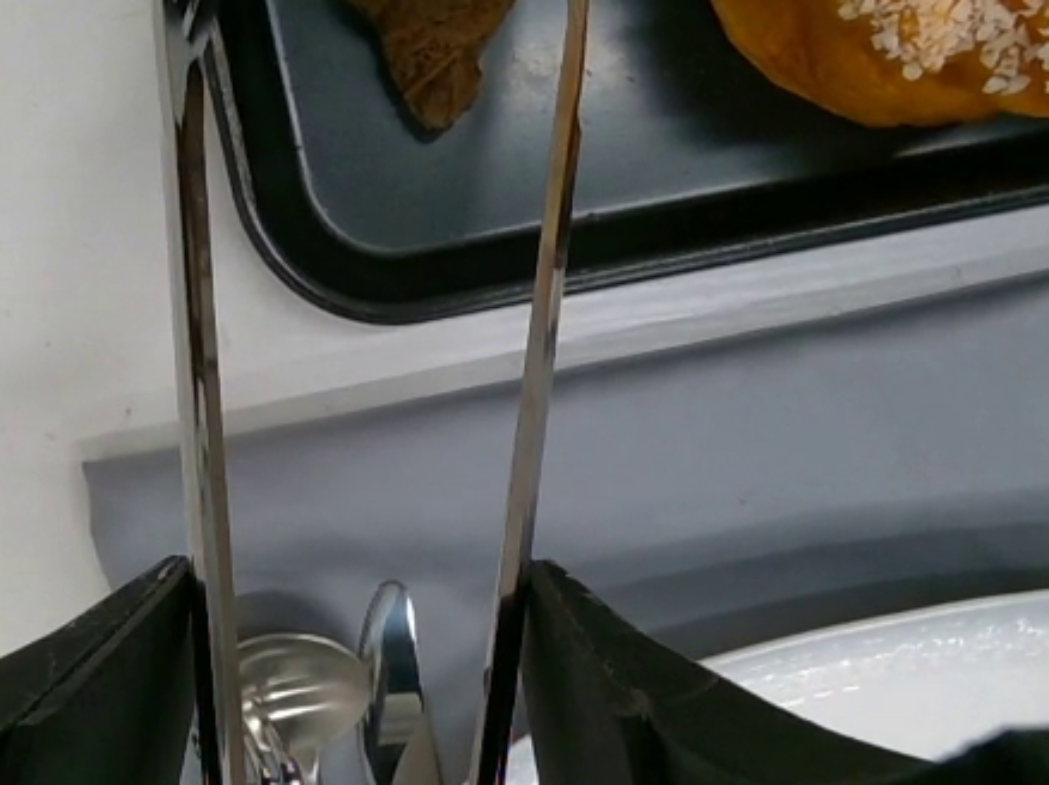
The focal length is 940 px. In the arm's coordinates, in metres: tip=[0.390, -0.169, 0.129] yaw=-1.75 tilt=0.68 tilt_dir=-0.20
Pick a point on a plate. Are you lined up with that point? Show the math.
Plate: at (925, 683)
Going straight down, the gripper lands at: (366, 455)
Offset right in the picture ≈ 0.158 m
Offset up in the picture ≈ -0.068 m
Picture right, in the arm's axes = (cos(yaw), sin(yaw)) = (cos(-1.75), sin(-1.75)) = (-0.178, -0.984)
Picture up, in the arm's axes = (-sin(yaw), cos(yaw)) = (0.984, -0.178)
Move = offset right × picture right + offset up × picture up = 0.158 × (-0.178, -0.984) + (-0.068) × (0.984, -0.178) = (-0.095, -0.143) m
New position = tip + move = (0.390, -0.169) + (-0.095, -0.143) = (0.295, -0.312) m
Length of the move = √((-0.095)² + (-0.143)²) = 0.172 m
Lined up (within 0.02 m)? 0.172 ≥ 0.02, so no
